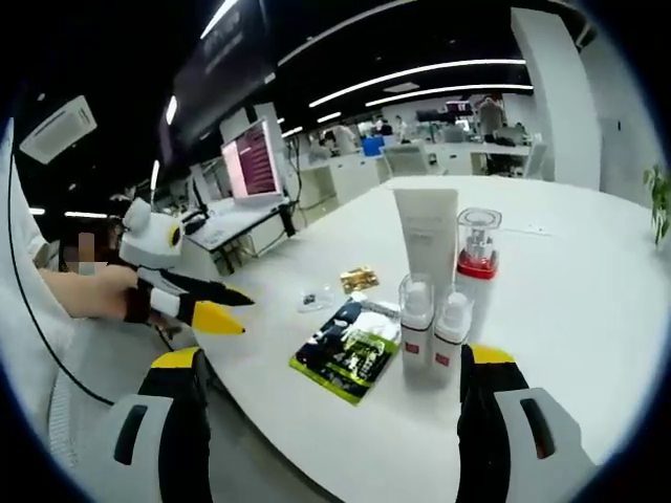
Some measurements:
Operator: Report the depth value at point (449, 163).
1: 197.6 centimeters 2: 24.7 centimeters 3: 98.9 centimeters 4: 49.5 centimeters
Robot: 1: 197.6 centimeters
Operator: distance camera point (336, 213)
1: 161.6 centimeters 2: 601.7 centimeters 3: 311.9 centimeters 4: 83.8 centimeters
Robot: 4: 83.8 centimeters
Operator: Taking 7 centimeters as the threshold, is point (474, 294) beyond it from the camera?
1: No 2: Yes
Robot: 2: Yes
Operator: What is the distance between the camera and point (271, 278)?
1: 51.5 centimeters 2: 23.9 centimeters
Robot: 1: 51.5 centimeters
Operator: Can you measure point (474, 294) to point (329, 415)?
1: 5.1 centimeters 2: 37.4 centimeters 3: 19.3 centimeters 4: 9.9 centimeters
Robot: 3: 19.3 centimeters
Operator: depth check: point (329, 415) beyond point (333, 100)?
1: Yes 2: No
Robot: 2: No
